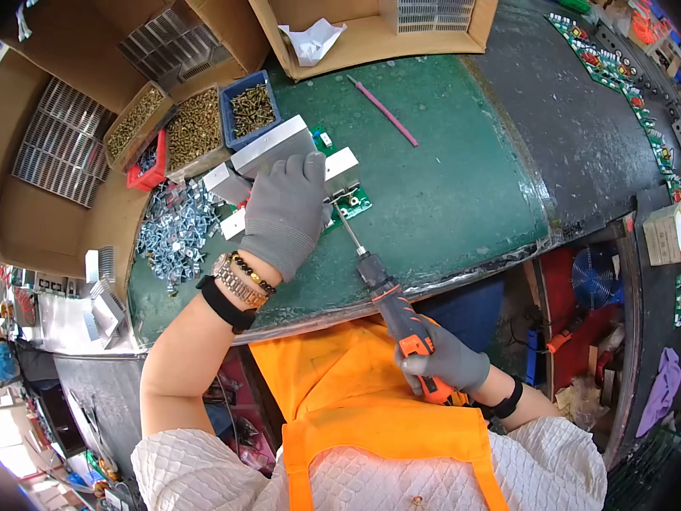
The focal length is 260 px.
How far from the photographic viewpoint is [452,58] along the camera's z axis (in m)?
0.374

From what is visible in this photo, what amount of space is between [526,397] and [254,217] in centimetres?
44.9

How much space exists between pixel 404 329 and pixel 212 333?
223 millimetres

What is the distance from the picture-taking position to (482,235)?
34.2 centimetres

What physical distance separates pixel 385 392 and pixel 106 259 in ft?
1.997

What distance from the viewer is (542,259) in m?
0.700

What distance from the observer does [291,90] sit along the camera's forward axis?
1.325ft

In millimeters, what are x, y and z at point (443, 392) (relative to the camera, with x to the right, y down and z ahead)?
(134, 180, 289)

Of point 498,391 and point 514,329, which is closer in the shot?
point 498,391

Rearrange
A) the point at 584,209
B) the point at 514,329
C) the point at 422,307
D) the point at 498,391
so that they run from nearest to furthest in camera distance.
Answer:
the point at 498,391 → the point at 584,209 → the point at 422,307 → the point at 514,329

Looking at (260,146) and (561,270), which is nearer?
(260,146)

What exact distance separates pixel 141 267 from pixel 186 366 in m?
0.315

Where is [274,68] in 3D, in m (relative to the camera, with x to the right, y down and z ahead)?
(-0.135, -0.380, 0.423)

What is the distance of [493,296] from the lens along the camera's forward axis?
0.438 metres

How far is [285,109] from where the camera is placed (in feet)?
1.316

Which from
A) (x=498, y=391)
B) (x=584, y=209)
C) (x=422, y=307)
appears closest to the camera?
(x=498, y=391)

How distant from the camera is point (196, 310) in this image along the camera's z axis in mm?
246

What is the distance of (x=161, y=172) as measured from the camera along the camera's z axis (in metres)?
0.377

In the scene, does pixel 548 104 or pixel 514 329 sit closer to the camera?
pixel 548 104

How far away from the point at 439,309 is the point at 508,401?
24.7 centimetres

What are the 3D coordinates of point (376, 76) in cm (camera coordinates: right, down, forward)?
(6.6, -32.0, 38.6)

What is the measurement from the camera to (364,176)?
0.371m

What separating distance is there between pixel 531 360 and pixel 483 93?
1138 millimetres
